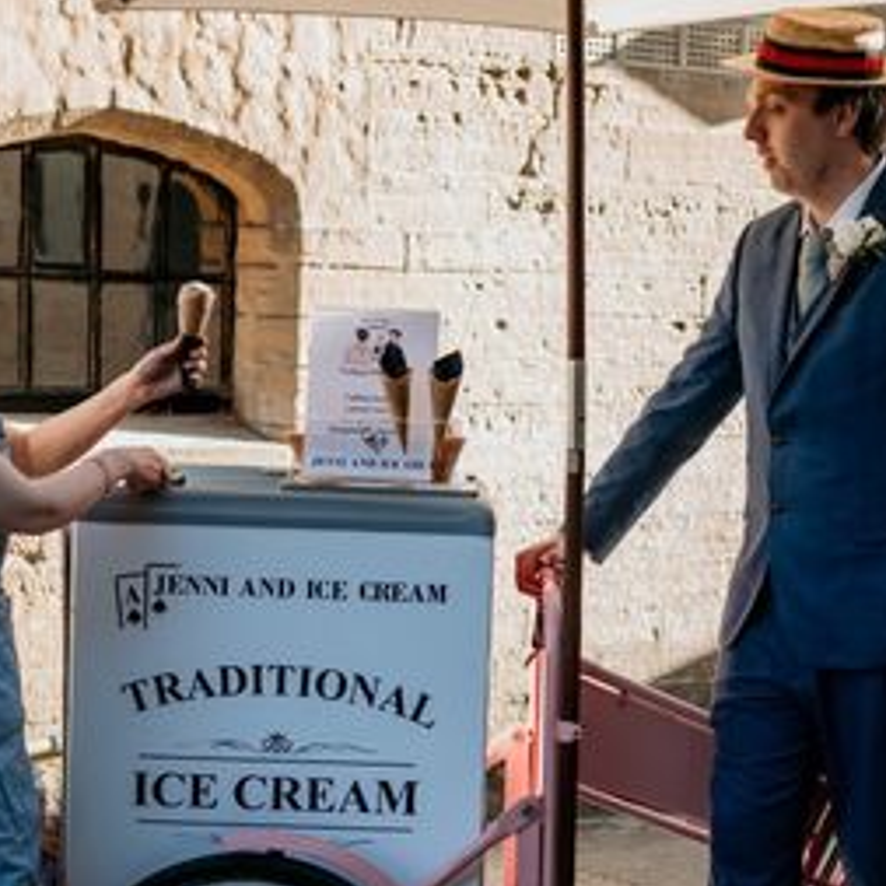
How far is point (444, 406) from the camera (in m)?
4.42
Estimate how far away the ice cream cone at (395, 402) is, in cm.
440.2
